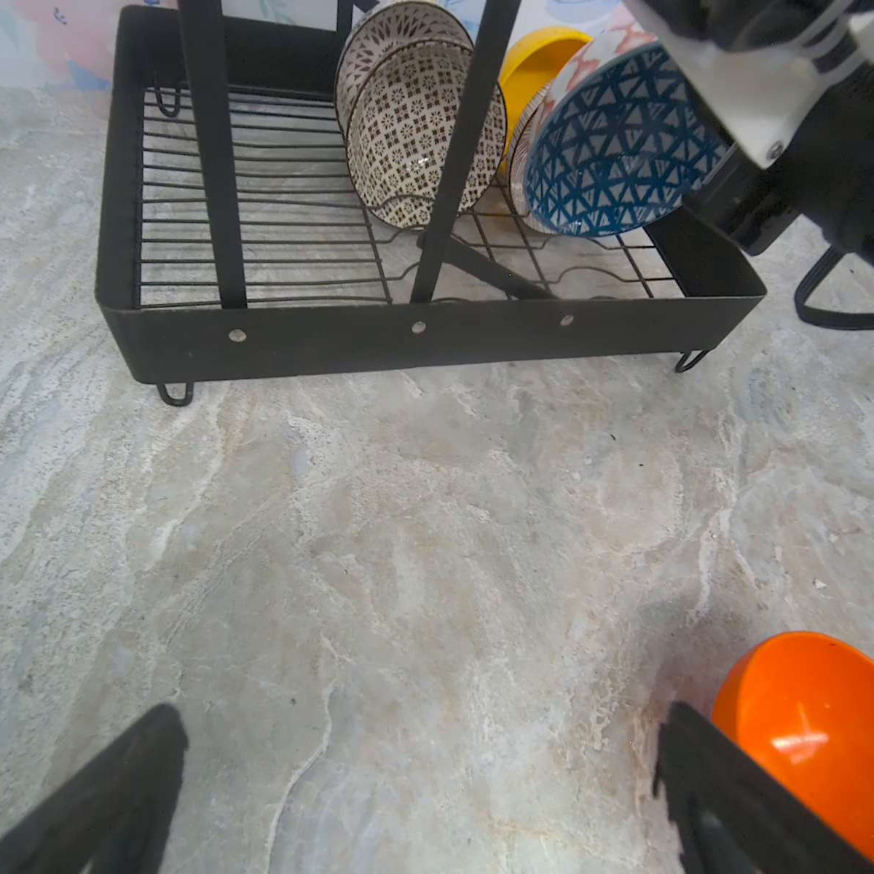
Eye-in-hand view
Tell me whether the orange bowl at x=814, y=708 is left or right of the dish rack at x=217, y=135 in the image.
Right.
The dish rack at x=217, y=135 stays where it is. Does the orange bowl at x=814, y=708 need to move up or down in the image to get there?
Up.
